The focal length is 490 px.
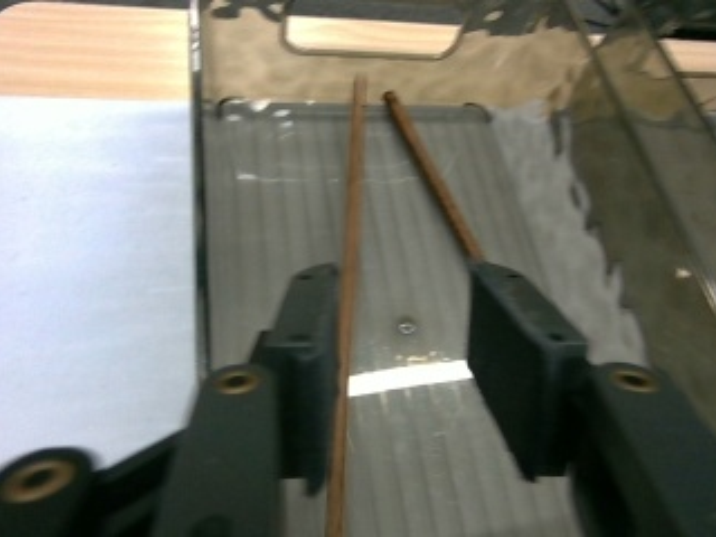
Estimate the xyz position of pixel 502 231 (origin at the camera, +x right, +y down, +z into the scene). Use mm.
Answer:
(71, -18, 237)

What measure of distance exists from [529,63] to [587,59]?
0.136 feet

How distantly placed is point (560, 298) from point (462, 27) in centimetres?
13.4

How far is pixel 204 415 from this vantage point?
6.3cm

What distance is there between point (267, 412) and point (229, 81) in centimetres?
21.2

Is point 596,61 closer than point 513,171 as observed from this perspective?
Yes

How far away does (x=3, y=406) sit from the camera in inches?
6.62

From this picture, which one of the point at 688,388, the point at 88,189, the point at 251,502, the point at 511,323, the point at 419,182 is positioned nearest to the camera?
the point at 251,502

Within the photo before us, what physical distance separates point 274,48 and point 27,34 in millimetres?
142

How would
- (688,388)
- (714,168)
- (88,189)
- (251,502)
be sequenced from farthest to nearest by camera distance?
1. (88,189)
2. (714,168)
3. (688,388)
4. (251,502)

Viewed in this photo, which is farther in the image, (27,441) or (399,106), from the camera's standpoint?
(399,106)

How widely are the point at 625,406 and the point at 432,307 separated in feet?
0.489

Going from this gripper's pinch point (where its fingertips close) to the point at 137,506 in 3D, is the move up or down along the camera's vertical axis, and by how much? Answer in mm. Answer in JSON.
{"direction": "down", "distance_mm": 23}

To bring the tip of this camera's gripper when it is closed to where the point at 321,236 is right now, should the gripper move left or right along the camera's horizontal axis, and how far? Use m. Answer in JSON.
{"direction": "left", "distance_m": 0.028}

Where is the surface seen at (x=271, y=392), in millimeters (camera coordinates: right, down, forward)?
(-12, 17, 68)

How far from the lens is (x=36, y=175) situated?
21.2cm

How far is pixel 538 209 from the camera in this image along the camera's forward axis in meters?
0.231

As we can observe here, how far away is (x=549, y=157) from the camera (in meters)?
0.223

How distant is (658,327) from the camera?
0.166 metres

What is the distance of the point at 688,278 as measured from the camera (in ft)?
0.509

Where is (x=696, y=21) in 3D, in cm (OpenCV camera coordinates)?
(17.3, -12.6, 24.3)

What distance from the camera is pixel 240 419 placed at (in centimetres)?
6.2

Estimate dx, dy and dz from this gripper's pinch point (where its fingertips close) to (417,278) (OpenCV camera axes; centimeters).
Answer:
(1.5, -0.3, 10.4)

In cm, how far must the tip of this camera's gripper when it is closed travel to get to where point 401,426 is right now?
9.0

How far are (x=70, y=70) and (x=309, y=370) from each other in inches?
10.01

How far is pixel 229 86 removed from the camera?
0.240m

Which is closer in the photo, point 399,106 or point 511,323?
point 511,323
